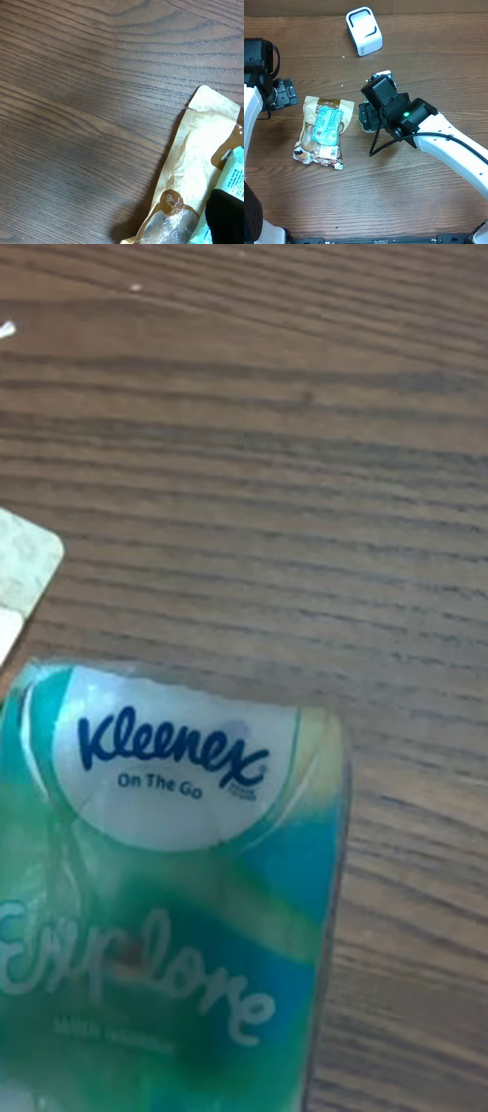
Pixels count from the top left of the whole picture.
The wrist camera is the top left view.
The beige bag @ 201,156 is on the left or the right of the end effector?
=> Pretty sure it's right.
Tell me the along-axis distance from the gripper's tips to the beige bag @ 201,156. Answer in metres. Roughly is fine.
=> Looks like 0.09 m.
